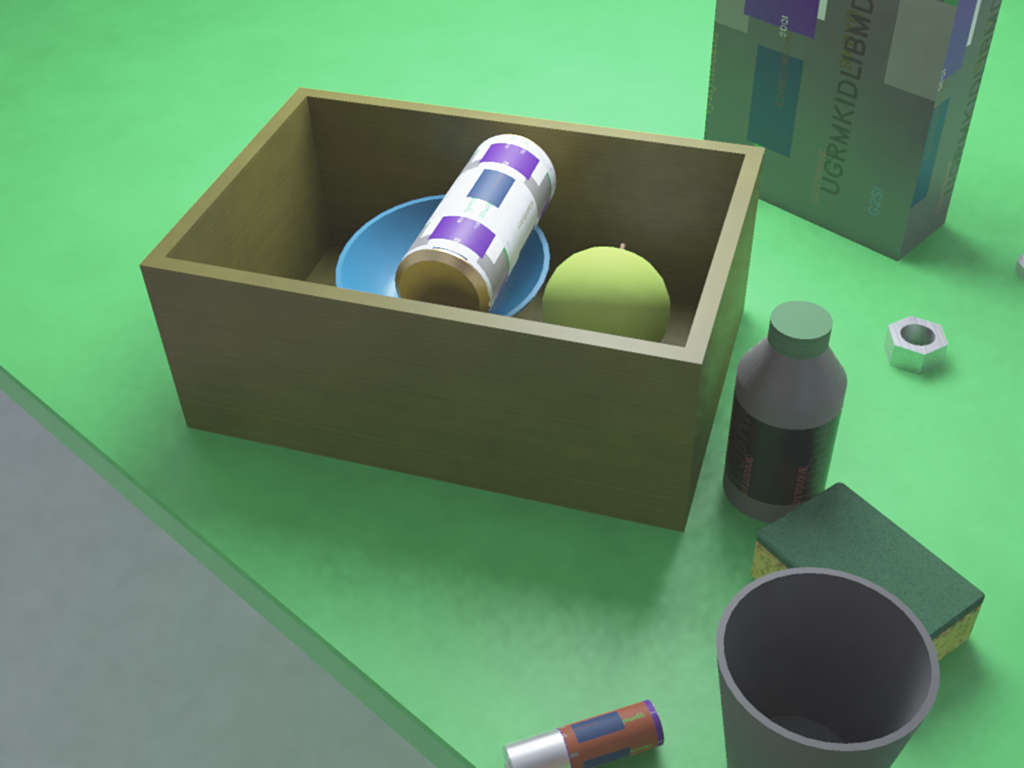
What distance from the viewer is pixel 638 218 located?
744 mm

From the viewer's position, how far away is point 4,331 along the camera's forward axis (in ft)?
2.564

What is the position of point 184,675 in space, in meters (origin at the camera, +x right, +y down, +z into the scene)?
(-0.457, 0.407, 1.657)

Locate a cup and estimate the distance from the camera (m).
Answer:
[821,672], 0.528 m

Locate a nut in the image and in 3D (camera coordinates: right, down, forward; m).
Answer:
[915, 345], at (0.244, -0.023, 0.718)

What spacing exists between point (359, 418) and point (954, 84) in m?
0.421

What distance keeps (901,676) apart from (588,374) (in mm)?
199

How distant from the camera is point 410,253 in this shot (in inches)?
24.16

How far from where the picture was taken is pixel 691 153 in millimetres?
703

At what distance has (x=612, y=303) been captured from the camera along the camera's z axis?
61.1 centimetres

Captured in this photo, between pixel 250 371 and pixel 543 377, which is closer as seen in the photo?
pixel 543 377

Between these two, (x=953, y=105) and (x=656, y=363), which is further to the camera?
(x=953, y=105)

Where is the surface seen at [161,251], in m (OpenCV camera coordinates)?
(-0.188, -0.071, 0.636)

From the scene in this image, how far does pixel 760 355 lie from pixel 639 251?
187mm

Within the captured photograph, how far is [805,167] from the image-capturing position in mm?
824

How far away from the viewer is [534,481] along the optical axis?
0.646 m

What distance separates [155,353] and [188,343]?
11.4 cm

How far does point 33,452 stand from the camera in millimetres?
1995

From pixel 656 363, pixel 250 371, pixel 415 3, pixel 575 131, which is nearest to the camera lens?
pixel 656 363
